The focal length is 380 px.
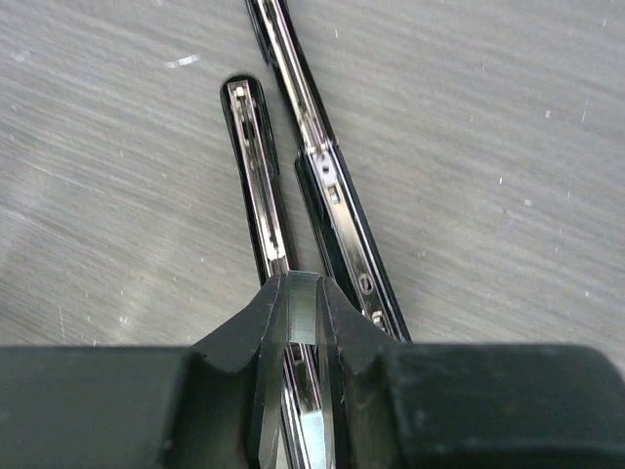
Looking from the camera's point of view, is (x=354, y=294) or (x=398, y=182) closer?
(x=354, y=294)

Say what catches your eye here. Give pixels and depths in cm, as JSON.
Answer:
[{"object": "staple strip", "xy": [304, 318], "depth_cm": 15.0}]

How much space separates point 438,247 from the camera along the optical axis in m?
0.240

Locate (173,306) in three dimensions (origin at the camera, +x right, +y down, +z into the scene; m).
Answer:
(-0.085, 0.043, 0.242)

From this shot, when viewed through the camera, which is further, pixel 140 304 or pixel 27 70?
pixel 27 70

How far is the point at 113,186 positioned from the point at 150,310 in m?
0.089

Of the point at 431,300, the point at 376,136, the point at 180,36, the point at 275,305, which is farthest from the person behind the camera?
the point at 180,36

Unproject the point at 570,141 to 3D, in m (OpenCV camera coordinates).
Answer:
(0.173, -0.064, 0.249)

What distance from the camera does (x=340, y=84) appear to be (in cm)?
26.5

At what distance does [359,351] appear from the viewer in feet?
0.253

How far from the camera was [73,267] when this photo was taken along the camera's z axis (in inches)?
9.87

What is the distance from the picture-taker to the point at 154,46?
10.99 inches

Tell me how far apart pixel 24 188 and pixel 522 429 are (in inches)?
12.59

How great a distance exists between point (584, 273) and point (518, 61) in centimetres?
14.8

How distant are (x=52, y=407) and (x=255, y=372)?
1.54 inches

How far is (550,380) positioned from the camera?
3.2cm

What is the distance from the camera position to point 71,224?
0.841 ft

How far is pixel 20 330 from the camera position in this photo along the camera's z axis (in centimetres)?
24.5
